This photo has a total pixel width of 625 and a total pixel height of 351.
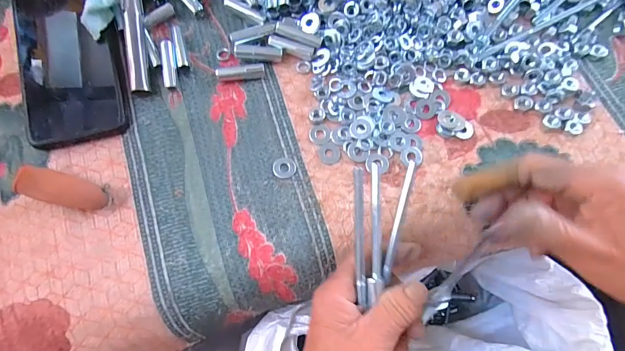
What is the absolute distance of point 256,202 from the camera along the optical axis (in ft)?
0.912

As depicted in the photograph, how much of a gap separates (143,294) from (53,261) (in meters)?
0.075

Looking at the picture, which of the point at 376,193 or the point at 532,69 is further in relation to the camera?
the point at 532,69

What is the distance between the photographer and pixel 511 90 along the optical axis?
32.0 cm

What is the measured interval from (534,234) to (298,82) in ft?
0.706

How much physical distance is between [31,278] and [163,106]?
0.166 m

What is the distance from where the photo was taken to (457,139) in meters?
0.307

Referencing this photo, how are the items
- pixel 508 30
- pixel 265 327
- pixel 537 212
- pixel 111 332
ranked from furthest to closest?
pixel 508 30 > pixel 265 327 > pixel 111 332 > pixel 537 212

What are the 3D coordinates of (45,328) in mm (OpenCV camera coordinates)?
(-194, 111, 239)

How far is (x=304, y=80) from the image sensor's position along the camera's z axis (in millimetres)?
316

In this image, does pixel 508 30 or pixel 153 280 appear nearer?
pixel 153 280

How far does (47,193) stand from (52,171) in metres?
0.018

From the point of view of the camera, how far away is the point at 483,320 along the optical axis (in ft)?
1.331

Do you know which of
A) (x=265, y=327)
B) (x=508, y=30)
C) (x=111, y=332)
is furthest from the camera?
(x=508, y=30)

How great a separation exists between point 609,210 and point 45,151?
0.391 metres

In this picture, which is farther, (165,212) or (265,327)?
(265,327)

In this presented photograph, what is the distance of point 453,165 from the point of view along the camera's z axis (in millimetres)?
298

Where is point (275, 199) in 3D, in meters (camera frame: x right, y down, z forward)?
(-0.031, 0.019, 0.280)

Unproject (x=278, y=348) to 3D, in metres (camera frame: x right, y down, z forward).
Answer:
(-0.029, 0.146, 0.287)

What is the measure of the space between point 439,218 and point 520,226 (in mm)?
83

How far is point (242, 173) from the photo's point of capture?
28.6 cm

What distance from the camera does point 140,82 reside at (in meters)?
0.287

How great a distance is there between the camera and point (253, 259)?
26.2 cm
